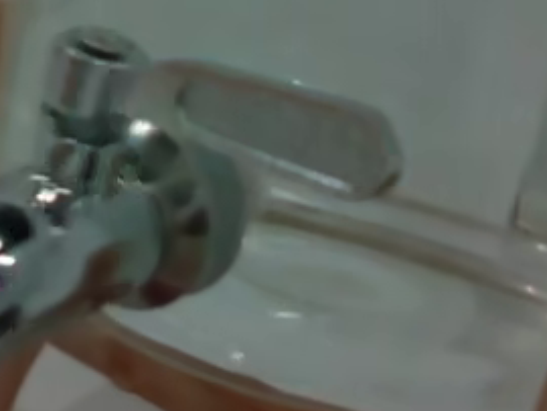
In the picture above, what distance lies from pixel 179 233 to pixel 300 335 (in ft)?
0.13

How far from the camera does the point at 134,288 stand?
0.635 feet

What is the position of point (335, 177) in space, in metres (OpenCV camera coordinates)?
(0.007, -0.003, 0.149)

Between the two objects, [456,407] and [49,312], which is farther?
[456,407]

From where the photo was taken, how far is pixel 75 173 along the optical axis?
0.580 ft

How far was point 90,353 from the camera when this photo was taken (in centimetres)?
22.6

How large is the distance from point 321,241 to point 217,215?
52 millimetres

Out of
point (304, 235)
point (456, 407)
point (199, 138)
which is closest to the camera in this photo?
point (199, 138)

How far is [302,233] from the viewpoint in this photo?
244 millimetres

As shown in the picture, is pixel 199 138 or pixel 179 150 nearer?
pixel 199 138

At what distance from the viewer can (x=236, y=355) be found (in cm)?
21.7

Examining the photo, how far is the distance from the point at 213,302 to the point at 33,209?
0.193 feet

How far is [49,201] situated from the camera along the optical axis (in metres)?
0.18

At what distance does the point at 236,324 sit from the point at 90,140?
2.36 inches

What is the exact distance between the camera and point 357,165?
147 mm

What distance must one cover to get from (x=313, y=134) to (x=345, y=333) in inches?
3.16

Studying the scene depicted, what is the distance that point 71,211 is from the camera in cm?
17.7

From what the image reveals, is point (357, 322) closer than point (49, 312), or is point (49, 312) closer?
point (49, 312)

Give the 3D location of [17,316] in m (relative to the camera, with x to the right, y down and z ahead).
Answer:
(-0.036, 0.016, 0.171)

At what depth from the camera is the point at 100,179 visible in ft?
0.59

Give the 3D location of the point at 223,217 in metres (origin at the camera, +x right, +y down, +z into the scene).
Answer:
(-0.008, 0.002, 0.196)

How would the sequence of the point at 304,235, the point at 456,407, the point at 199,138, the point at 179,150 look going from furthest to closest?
the point at 304,235, the point at 456,407, the point at 179,150, the point at 199,138
